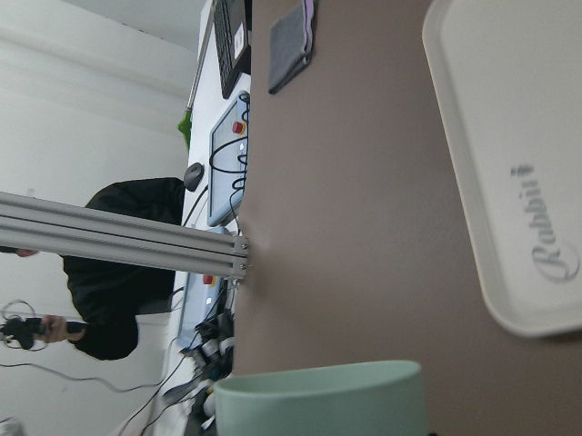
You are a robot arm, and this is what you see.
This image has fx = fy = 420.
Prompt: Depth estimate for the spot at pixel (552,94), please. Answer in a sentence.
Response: The spot at pixel (552,94) appears at a camera distance of 0.299 metres.

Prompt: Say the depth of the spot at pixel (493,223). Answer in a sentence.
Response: The distance from the camera to the spot at pixel (493,223) is 0.320 metres.

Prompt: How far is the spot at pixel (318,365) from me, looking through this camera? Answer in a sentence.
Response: The spot at pixel (318,365) is at a depth of 0.474 metres.

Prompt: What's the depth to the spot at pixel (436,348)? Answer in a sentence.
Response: Relative to the camera, the spot at pixel (436,348) sits at a depth of 0.345 metres.

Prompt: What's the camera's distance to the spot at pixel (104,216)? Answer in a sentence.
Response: Measured from the camera, the spot at pixel (104,216) is 0.557 metres away.

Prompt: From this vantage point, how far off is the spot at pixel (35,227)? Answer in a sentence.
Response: The camera is separated from the spot at pixel (35,227) by 0.519 metres.

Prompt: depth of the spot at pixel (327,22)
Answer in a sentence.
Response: The z-distance from the camera to the spot at pixel (327,22) is 0.598 metres.

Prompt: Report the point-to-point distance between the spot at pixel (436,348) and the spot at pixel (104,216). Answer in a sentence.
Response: The spot at pixel (436,348) and the spot at pixel (104,216) are 0.436 metres apart.

